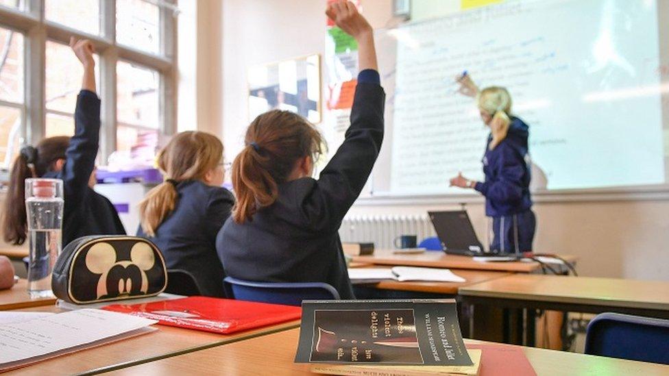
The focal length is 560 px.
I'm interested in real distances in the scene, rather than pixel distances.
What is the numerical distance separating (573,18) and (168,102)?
144 inches

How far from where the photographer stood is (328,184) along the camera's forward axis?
142 cm

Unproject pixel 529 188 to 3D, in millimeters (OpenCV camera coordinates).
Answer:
(1259, 4, 3625)

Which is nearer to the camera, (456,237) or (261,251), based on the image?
(261,251)

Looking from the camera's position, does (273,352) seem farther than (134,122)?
No

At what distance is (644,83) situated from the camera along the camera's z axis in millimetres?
3375

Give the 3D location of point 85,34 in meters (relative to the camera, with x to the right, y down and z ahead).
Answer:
(-2.08, -1.28, 4.68)

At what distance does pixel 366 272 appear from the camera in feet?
6.40

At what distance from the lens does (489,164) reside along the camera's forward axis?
343 centimetres

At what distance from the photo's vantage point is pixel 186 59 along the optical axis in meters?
5.49

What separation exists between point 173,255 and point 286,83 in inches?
133

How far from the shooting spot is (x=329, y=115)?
188 inches

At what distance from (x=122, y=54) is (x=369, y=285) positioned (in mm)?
4078

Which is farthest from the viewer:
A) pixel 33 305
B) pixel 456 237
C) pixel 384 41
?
pixel 384 41

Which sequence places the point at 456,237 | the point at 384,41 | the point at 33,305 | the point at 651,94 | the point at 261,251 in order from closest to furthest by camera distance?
the point at 33,305, the point at 261,251, the point at 456,237, the point at 651,94, the point at 384,41

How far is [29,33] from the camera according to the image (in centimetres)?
430

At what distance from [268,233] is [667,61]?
294cm

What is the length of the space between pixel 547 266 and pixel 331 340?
5.68 ft

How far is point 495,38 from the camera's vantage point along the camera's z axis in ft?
12.9

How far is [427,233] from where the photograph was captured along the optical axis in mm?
4102

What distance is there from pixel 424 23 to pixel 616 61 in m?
1.40

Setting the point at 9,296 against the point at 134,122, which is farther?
the point at 134,122

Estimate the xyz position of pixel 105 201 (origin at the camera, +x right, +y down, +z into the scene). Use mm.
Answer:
(-981, 56, 2410)
